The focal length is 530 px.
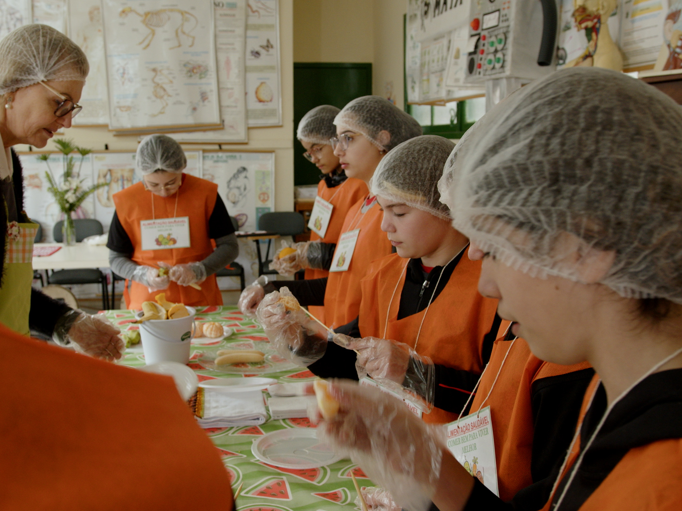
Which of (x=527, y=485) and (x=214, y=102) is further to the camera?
(x=214, y=102)

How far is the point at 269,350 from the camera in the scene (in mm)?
2487

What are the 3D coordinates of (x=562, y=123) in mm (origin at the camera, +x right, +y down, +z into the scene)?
(309, -185, 771)

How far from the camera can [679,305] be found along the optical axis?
84cm

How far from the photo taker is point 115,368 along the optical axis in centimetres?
52

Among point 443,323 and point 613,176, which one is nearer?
point 613,176

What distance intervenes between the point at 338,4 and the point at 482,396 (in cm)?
753

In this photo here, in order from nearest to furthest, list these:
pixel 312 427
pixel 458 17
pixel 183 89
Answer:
pixel 312 427 → pixel 458 17 → pixel 183 89

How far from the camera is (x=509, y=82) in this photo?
11.2 ft

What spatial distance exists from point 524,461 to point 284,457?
66 cm

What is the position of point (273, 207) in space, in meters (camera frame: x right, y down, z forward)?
(-0.83, -0.59, 6.48)

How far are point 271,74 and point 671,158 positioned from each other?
19.5 feet

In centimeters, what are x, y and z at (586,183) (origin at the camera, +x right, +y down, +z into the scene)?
(33, -10, 75)

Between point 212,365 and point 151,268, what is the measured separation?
123 centimetres

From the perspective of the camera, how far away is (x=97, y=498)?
0.47 meters

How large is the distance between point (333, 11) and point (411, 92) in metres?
2.24

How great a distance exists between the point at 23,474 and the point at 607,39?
3.35 metres

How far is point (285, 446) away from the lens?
1.60 metres

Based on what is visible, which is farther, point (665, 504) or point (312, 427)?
point (312, 427)

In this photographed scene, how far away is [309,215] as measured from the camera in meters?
6.97

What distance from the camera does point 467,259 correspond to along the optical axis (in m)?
1.76

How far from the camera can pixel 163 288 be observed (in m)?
3.20

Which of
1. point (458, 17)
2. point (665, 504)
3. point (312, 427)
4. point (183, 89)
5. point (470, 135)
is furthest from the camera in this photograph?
point (183, 89)
